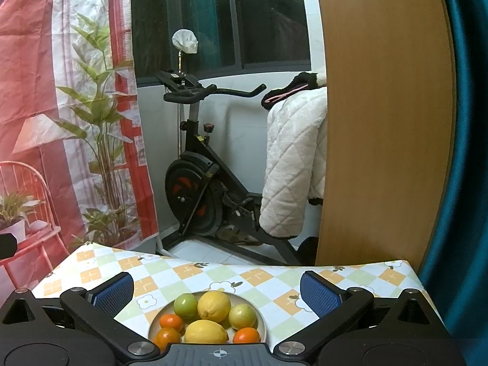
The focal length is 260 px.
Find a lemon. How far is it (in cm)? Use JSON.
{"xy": [214, 305], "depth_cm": 39.9}
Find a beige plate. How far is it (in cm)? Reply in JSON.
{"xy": [235, 299], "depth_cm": 45.3}
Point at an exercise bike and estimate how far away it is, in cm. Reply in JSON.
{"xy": [204, 194], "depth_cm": 137.0}
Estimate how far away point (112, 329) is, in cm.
6.2
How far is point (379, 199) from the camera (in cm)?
52.3
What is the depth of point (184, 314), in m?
0.42
